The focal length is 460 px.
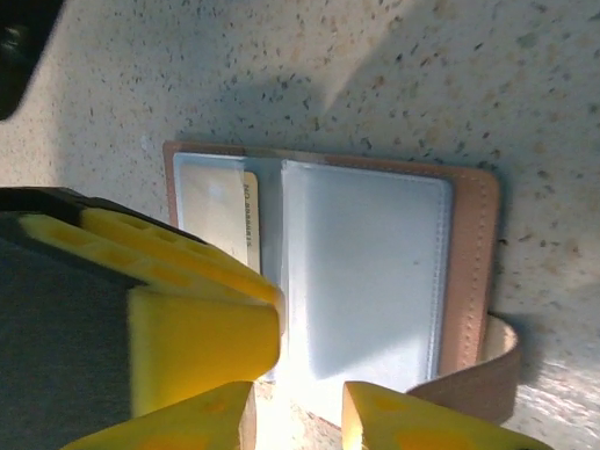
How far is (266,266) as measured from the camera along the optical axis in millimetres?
177

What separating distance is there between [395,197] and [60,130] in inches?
10.97

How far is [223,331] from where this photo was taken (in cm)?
9.6

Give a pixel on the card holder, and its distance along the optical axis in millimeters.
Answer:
(371, 265), 143 millimeters

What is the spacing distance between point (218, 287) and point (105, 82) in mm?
207

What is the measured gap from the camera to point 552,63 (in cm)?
10.8

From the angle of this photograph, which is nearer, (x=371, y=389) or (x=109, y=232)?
(x=371, y=389)

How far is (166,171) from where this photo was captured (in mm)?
232

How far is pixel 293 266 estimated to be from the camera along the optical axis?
0.167 meters

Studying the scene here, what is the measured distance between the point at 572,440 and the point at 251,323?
0.304ft

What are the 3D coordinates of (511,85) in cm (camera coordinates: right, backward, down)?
(5.3, -11.5, -3.5)

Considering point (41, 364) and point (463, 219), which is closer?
point (41, 364)

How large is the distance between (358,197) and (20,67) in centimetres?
10.2

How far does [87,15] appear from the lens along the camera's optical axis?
0.262 m

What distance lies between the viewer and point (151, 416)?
0.073m

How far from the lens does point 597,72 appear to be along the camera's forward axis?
103 mm

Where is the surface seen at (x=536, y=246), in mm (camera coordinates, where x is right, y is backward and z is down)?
(61, -118, 6)

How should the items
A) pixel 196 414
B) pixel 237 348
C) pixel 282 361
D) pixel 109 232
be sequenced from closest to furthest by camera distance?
pixel 196 414, pixel 237 348, pixel 109 232, pixel 282 361
